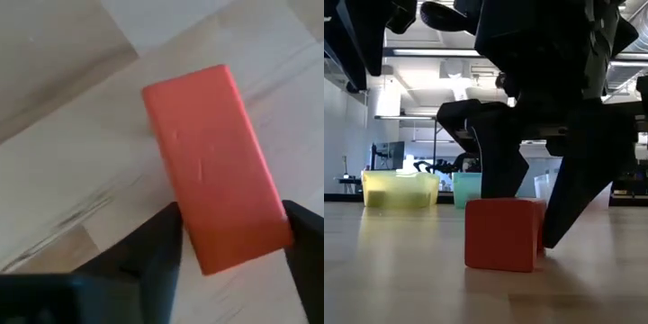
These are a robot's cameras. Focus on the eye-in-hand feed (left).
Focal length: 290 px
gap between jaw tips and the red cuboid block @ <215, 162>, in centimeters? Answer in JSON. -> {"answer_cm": 2.7}
